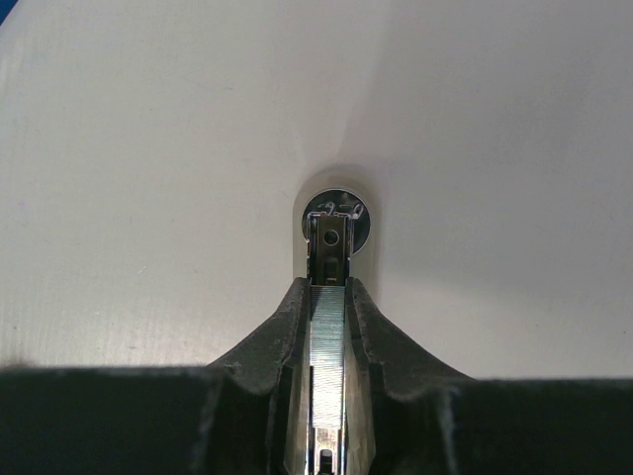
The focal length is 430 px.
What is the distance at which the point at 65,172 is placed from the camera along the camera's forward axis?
19.2cm

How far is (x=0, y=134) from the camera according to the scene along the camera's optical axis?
19.3 centimetres

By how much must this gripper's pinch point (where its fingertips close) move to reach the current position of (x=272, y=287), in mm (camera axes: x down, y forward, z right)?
(5, 40, -24)

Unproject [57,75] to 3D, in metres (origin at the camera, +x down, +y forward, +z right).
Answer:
(-0.070, 0.186, -0.111)

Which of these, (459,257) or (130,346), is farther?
(130,346)

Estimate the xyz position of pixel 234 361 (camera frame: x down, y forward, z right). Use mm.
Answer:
(23, 79, -15)

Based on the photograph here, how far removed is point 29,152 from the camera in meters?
0.19

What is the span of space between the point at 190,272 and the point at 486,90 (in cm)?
14.8

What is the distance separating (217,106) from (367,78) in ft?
0.21

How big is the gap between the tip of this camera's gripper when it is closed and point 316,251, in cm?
1.3

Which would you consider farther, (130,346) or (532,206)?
(130,346)

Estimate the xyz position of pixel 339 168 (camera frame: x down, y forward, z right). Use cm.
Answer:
(-2.9, 17.9, 1.0)

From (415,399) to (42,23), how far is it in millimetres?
218

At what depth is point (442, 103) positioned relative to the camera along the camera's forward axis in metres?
0.17

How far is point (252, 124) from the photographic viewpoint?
180 mm

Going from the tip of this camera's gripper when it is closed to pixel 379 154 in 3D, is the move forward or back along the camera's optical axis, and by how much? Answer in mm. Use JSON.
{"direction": "forward", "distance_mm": 27}

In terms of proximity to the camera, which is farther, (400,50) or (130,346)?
(130,346)

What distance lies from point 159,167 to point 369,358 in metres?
0.14

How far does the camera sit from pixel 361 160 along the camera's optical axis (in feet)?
0.58

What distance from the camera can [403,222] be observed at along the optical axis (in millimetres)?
179

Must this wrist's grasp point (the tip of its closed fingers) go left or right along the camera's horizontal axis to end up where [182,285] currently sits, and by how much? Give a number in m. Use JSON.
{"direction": "left", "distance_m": 0.065}

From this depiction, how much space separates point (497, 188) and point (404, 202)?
3.9 cm

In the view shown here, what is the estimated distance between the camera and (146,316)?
0.650ft

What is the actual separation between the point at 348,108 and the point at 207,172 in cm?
6.6

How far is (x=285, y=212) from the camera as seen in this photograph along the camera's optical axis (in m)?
0.18
